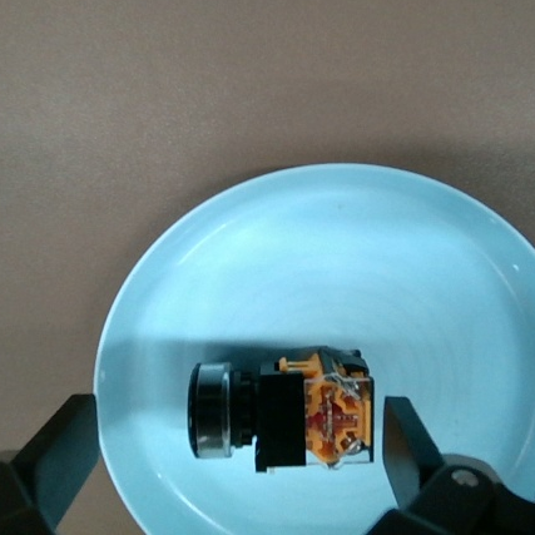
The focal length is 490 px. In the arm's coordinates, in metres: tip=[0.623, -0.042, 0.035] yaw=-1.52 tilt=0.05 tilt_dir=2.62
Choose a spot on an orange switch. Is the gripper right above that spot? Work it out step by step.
Orange switch: pixel (287, 411)
Spot straight below the gripper: (242, 409)
Gap right in the image ≈ 0.016 m
Gap up in the image ≈ -0.001 m
Image right, in the arm's axes = (cos(yaw), sin(yaw)) = (cos(-1.52), sin(-1.52)) = (0.051, -0.999)
Image up, in the arm's axes = (-sin(yaw), cos(yaw)) = (0.999, 0.051)
Move = gap right × image right + gap up × image up = 0.016 × (0.051, -0.999) + (-0.001) × (0.999, 0.051) = (0.000, -0.016) m
New position = tip + move = (0.623, -0.042) + (0.000, -0.016) = (0.623, -0.058) m
Length of the move = √(0.000² + (-0.016)²) = 0.016 m
Lined up (within 0.02 m)? 0.016 < 0.02, so yes
